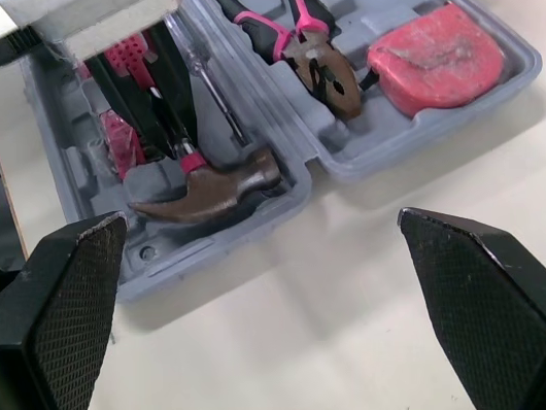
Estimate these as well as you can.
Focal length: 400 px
Sweeping sideways from the photo's centre, which direction gets you to the red tape measure before you hit the edge, right or left?
(A) left
(B) right
(B) right
Someone directly behind the camera, looking where it looks, wants to face the red tape measure. Should they turn right or left?
(A) right
(B) left
(A) right
